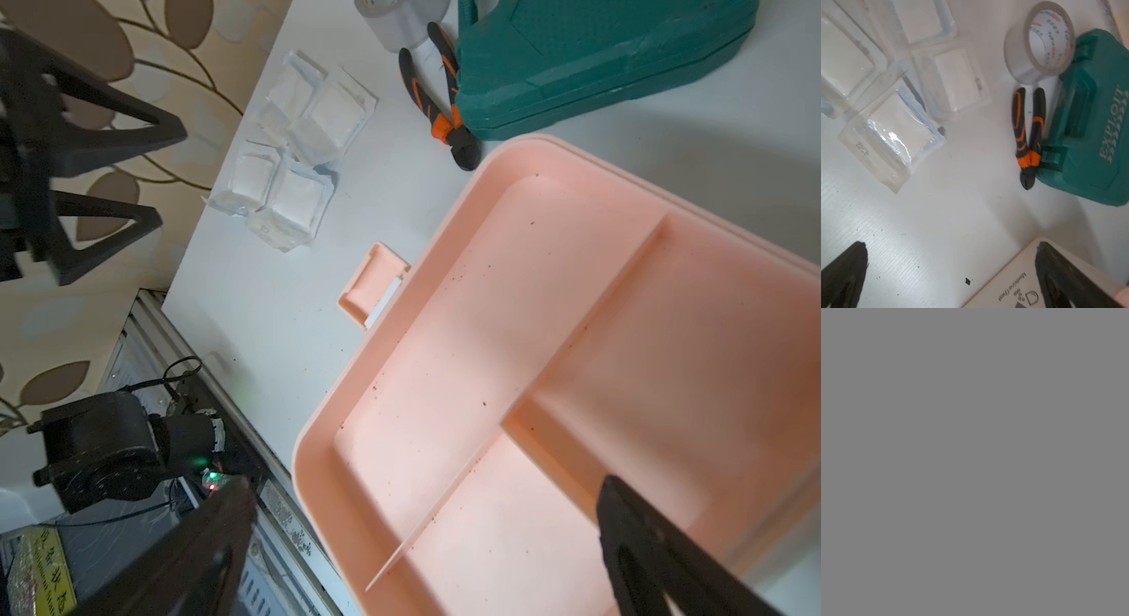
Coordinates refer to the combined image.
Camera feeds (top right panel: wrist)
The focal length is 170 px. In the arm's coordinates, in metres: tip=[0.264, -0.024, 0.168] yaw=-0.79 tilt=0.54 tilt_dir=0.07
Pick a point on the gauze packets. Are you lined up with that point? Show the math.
Gauze packets: pixel (898, 131)
Spot straight below the gripper: (910, 184)
Gap right in the picture ≈ -0.016 m
Gap up in the picture ≈ 0.069 m
Picture right, in the arm's axes = (cos(yaw), sin(yaw)) = (cos(-0.79), sin(-0.79)) = (0.704, -0.710)
Picture up, in the arm's axes = (-sin(yaw), cos(yaw)) = (0.710, 0.704)
Move = gap right × picture right + gap up × picture up = -0.016 × (0.704, -0.710) + 0.069 × (0.710, 0.704) = (0.038, 0.060) m
New position = tip + move = (0.264, -0.024) + (0.038, 0.060) = (0.302, 0.036) m
Distance to move = √(0.038² + 0.060²) = 0.071 m
Lined up (within 0.02 m)? 0.071 ≥ 0.02, so no
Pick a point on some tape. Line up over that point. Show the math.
Tape: pixel (1041, 39)
Spot straight below the gripper: (910, 184)
Gap right in the picture ≈ 0.219 m
Gap up in the picture ≈ 0.217 m
Picture right, in the arm's axes = (cos(yaw), sin(yaw)) = (cos(-0.79), sin(-0.79)) = (0.704, -0.710)
Picture up, in the arm's axes = (-sin(yaw), cos(yaw)) = (0.710, 0.704)
Move = gap right × picture right + gap up × picture up = 0.219 × (0.704, -0.710) + 0.217 × (0.710, 0.704) = (0.308, -0.003) m
New position = tip + move = (0.264, -0.024) + (0.308, -0.003) = (0.572, -0.027) m
Distance to move = √(0.308² + (-0.003)²) = 0.308 m
Lined up before moving (within 0.02 m)? 0.308 ≥ 0.02, so no
